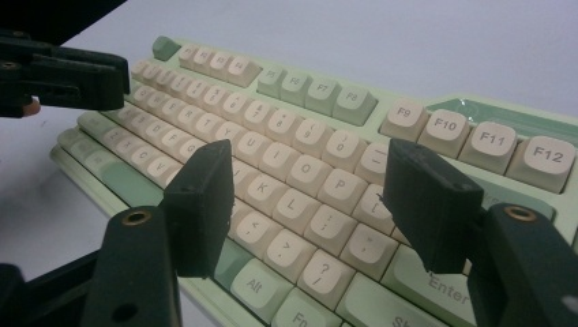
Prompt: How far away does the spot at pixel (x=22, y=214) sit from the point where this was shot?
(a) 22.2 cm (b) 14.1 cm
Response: a

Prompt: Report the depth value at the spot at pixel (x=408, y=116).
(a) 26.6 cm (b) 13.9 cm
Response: b

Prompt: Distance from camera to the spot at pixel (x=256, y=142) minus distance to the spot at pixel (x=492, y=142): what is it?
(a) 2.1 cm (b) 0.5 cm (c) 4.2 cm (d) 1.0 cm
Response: c

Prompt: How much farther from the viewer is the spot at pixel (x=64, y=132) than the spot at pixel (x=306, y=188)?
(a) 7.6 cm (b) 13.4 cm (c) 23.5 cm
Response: a

